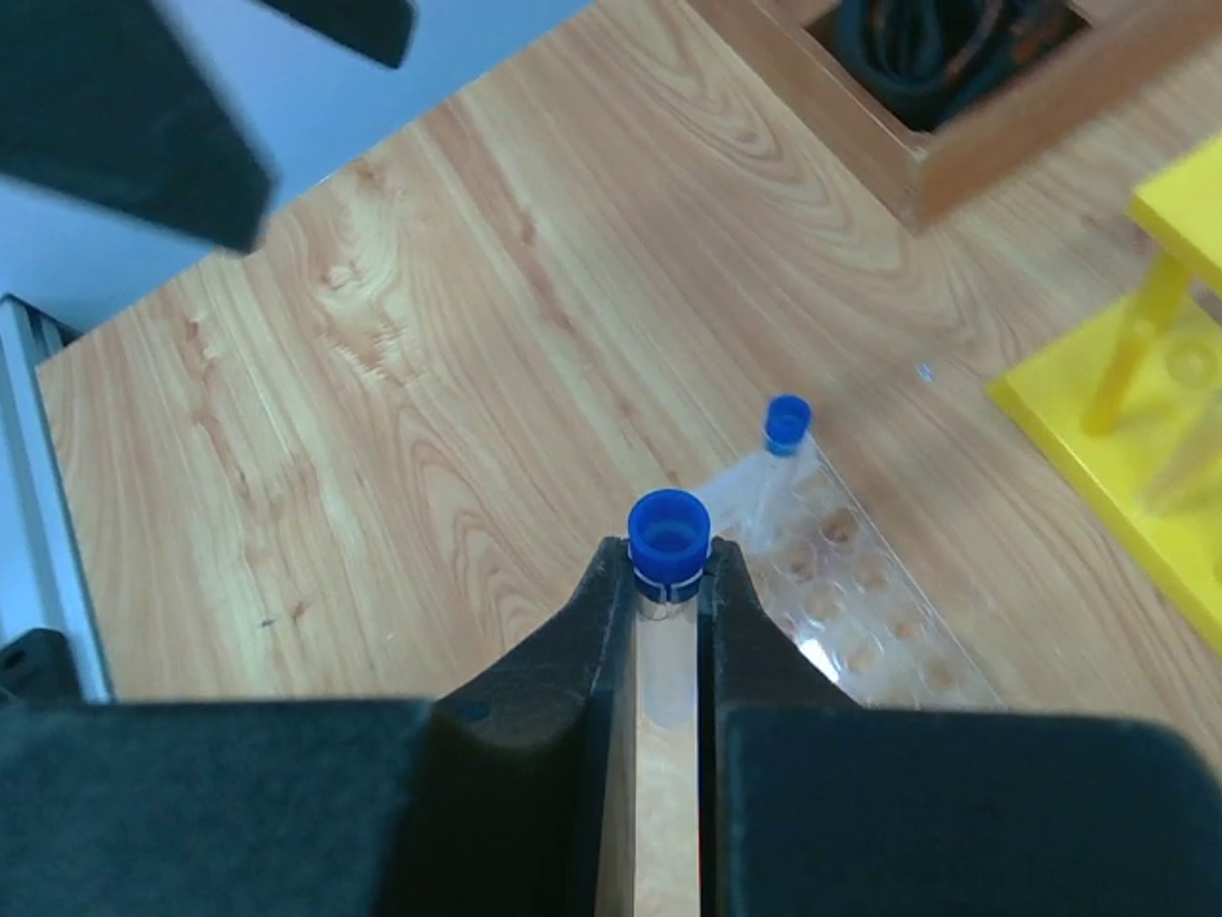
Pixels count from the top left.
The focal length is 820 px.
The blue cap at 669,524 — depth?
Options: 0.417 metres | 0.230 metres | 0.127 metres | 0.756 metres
0.127 metres
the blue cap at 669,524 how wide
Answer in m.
0.012 metres
